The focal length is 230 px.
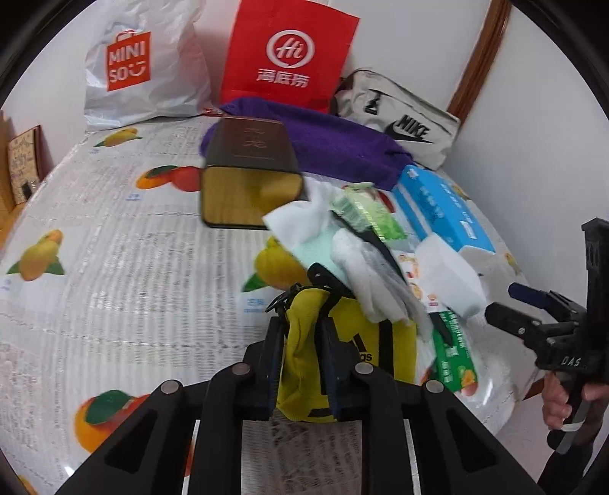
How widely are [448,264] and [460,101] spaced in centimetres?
76.9

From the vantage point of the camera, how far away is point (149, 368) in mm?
109

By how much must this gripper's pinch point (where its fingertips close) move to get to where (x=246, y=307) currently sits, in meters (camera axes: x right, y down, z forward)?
(-0.036, -0.006, 0.024)

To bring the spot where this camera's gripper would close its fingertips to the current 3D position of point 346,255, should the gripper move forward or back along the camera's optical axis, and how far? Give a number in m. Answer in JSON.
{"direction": "forward", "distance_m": 0.035}

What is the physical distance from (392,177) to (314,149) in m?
0.12

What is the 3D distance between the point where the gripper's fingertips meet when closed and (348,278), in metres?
0.05

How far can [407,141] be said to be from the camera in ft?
1.48

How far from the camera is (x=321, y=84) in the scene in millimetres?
361

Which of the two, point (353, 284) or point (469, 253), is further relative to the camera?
point (469, 253)

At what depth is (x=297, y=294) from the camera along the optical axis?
0.12 metres

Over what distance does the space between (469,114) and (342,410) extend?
918 mm

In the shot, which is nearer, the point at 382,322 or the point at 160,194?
the point at 382,322

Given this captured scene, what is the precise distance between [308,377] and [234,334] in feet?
0.19

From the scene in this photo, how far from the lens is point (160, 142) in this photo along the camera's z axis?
10.10 inches

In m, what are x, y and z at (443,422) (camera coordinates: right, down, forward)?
(0.042, 0.047, 0.047)

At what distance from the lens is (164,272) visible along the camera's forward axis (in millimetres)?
151

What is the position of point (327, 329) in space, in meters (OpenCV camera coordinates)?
(0.013, 0.031, 0.109)

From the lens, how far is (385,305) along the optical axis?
138mm

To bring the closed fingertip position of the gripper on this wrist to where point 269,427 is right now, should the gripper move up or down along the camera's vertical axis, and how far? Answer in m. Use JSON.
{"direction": "down", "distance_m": 0.059}

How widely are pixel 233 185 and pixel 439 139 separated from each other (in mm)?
559

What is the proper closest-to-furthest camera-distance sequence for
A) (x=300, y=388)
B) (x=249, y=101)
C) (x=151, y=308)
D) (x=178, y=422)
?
(x=178, y=422) → (x=300, y=388) → (x=151, y=308) → (x=249, y=101)

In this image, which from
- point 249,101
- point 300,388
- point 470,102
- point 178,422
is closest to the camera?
point 178,422

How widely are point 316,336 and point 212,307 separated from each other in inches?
2.97

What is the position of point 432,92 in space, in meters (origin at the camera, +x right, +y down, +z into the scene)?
(0.428, -0.557, 0.510)

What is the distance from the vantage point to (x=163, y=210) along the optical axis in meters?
0.19

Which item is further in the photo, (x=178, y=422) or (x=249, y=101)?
(x=249, y=101)

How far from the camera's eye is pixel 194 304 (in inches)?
5.67
